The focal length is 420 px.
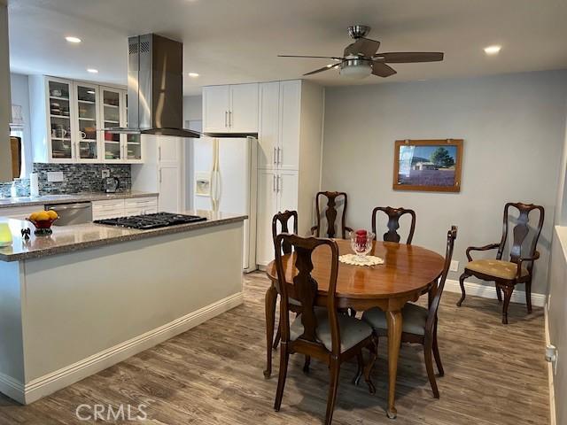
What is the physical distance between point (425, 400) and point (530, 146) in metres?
2.96

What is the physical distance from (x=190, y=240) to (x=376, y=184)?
8.24ft

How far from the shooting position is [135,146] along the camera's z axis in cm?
605

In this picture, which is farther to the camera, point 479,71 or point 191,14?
point 479,71

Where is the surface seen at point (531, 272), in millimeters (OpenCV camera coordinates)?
(2348, 567, 3965)

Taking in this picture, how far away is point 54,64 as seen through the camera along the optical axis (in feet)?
13.9

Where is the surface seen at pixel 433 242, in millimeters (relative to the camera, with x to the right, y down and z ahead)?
(1707, 337, 4754)

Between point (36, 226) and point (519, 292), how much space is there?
4463 mm

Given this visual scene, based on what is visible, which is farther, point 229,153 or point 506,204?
point 229,153

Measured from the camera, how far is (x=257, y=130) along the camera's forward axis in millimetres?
5129

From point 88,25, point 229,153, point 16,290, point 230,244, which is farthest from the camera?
point 229,153

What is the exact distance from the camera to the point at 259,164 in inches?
203

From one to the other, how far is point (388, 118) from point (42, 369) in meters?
4.11

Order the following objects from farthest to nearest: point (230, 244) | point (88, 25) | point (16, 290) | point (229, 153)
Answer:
point (229, 153)
point (230, 244)
point (88, 25)
point (16, 290)

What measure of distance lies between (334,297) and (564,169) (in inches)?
96.8

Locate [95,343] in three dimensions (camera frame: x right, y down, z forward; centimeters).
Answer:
(-124, 86, 275)

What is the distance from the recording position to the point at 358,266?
2.75 m

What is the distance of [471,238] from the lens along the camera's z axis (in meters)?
4.54

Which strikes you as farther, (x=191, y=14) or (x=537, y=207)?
(x=537, y=207)

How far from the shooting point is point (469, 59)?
12.0 feet

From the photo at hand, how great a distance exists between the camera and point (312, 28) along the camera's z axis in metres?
2.87

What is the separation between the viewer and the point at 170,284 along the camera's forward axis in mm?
3307

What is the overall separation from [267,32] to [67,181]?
3845mm
